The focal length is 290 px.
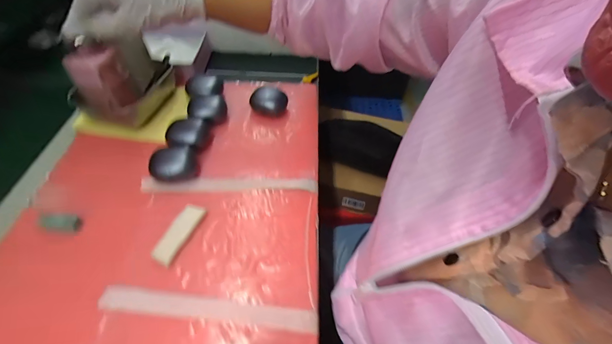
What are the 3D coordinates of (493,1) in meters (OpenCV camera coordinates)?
(0.114, -0.104, 0.177)

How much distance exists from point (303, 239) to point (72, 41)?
352mm

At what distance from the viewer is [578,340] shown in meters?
0.148

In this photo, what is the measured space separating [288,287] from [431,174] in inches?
7.19

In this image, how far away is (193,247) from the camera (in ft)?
1.038

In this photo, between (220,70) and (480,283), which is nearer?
(480,283)

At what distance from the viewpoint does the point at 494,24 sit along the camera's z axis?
177 millimetres

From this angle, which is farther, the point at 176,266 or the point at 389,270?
the point at 176,266

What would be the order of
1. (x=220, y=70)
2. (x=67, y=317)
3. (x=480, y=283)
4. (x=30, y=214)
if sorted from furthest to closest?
(x=220, y=70) → (x=30, y=214) → (x=67, y=317) → (x=480, y=283)

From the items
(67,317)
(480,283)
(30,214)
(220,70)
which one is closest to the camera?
(480,283)

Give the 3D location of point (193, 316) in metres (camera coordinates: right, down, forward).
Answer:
(-0.106, 0.137, 0.277)

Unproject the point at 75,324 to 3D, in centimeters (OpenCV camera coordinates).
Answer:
(-21.4, 14.1, 27.1)

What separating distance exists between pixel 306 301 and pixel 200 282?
0.109 meters

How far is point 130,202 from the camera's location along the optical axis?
0.346 metres

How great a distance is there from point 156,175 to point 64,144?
7.69 inches

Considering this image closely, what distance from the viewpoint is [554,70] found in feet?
0.493

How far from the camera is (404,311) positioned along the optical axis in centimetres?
19.9

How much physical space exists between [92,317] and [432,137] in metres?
0.338

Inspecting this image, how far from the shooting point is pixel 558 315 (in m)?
0.159

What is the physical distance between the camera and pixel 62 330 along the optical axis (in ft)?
0.882

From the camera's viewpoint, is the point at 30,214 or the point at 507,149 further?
the point at 30,214

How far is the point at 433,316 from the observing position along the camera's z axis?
18.4 cm

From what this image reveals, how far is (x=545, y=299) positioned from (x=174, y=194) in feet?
1.167
